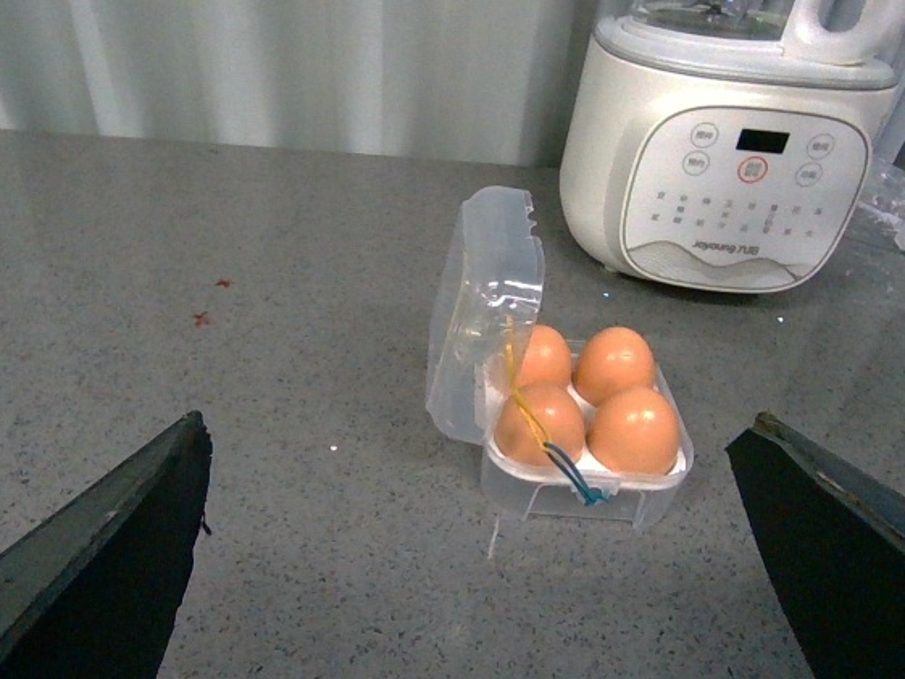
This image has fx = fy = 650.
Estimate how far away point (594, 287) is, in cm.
50.5
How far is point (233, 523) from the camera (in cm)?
29.9
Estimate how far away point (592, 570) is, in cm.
28.9
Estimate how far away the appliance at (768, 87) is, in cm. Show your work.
Real span: about 19.6 cm
Endpoints: (591, 43), (885, 116)
Apparent span = sqrt((885 - 591)^2 + (116 - 43)^2) = 303 px
Depth = focal length * real span / apparent span = 650 * 19.6 / 303 = 42.0 cm
